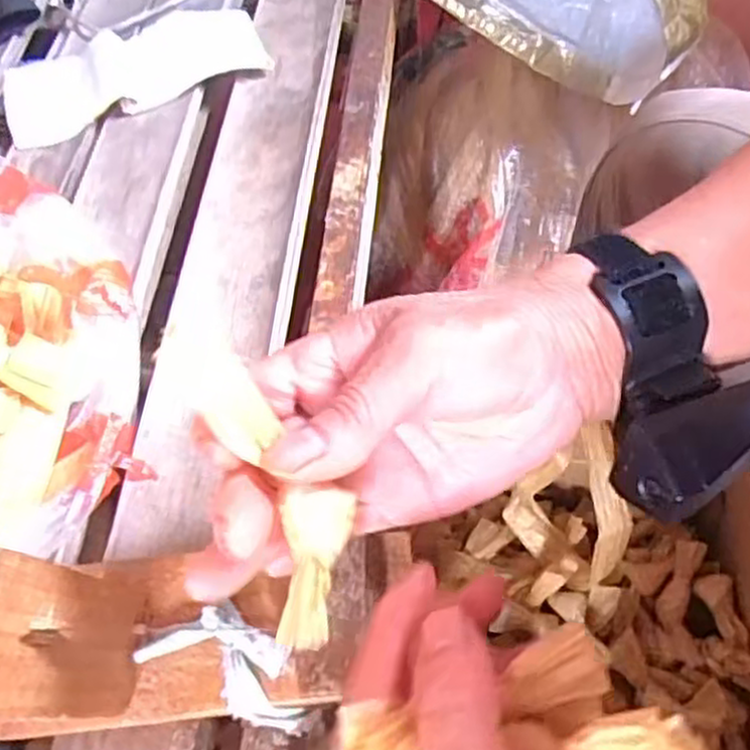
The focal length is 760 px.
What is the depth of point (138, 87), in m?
0.482
